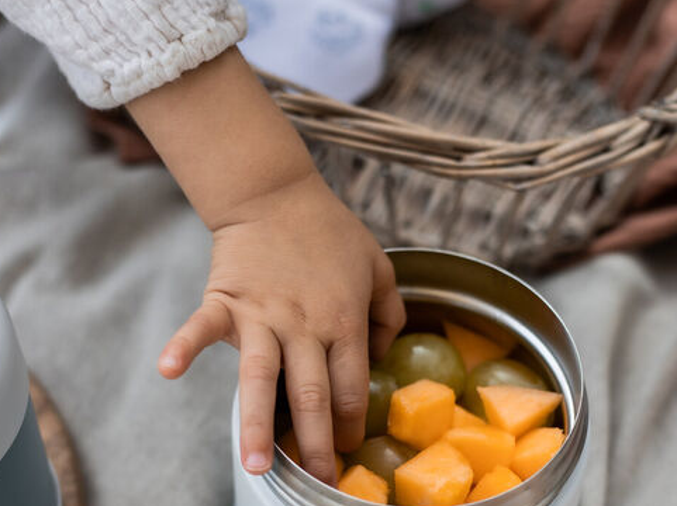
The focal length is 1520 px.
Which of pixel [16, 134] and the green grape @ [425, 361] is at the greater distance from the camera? pixel [16, 134]
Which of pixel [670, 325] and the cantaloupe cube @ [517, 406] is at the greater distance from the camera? pixel [670, 325]
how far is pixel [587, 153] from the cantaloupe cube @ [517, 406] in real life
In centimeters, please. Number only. 9.3
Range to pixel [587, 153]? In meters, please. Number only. 0.475
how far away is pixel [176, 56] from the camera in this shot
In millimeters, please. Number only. 420
